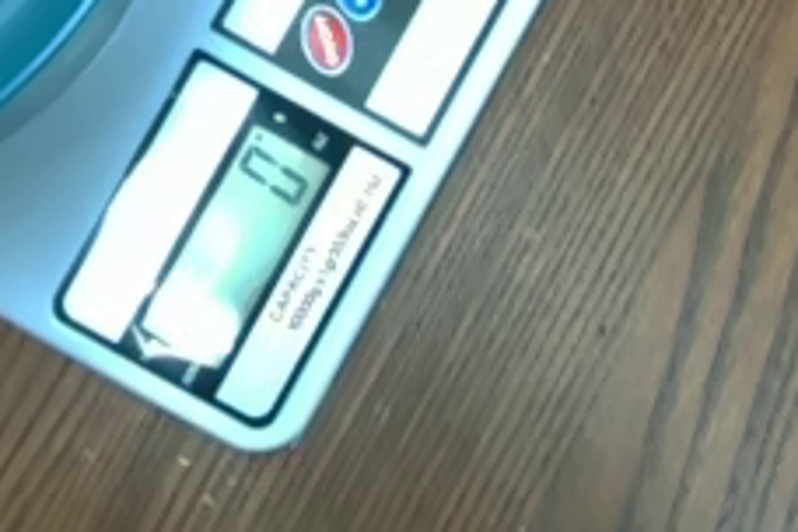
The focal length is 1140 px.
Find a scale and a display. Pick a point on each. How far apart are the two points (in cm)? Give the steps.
Scale: pixel (176, 225), depth ≈ 25.5 cm
Display: pixel (208, 295), depth ≈ 25.5 cm
Difference across the image ≈ 1.7 cm
Depth difference = 25.5 − 25.5 = 0.0 cm
Total distance = √(difference across the image² + depth difference²) = √(1.7² + 0.0²) = 1.7 cm
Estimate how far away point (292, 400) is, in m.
0.254
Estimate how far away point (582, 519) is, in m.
0.263
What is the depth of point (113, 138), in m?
0.256
